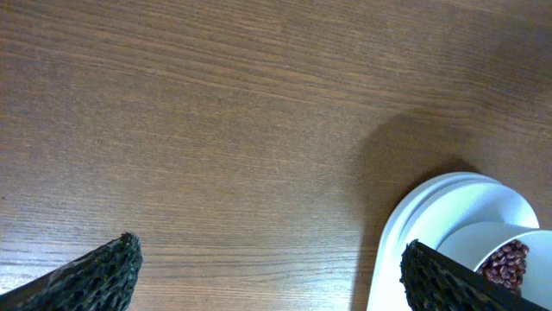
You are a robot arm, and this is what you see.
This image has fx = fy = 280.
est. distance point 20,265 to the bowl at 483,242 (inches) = 14.2
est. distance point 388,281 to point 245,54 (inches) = 9.3
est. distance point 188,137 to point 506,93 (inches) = 12.1
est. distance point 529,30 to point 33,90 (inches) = 17.2
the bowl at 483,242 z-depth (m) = 0.201
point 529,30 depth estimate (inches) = 10.6
